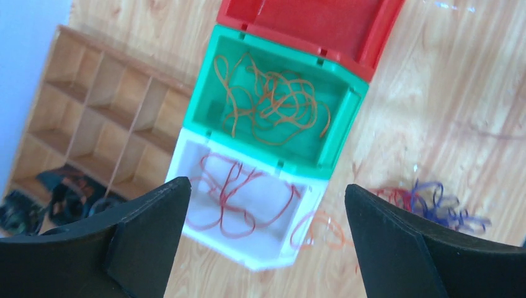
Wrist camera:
Along its longest axis, how long is the green plastic bin at 316,156? No need to be exact.
7 inches
I'd like to know the width of the green plastic bin at 316,156. No need to be exact.
5 inches
whats closer to the camera the wooden divided tray at 110,105 or the glossy red bin at 337,29
The glossy red bin
depth from camera for the green plastic bin at 316,156
No need to be exact.
13 inches
